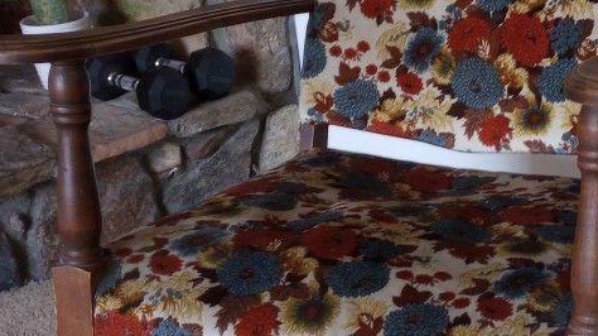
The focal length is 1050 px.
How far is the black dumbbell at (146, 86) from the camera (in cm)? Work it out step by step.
Endpoints: (88, 84), (194, 95)
Actual size ≈ 20.8 cm
Size in the image = √((194 − 88)² + (95 − 84)²) = 107 px
Depth = focal length × actual size / size in the image = 1050 × 20.8 / 107 = 204.1 cm
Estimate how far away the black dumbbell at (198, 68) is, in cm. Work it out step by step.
Endpoints: (138, 72), (238, 73)
Actual size ≈ 19.9 cm
Size in the image = √((238 − 138)² + (73 − 72)²) = 100 px
Depth = focal length × actual size / size in the image = 1050 × 19.9 / 100 = 208.9 cm
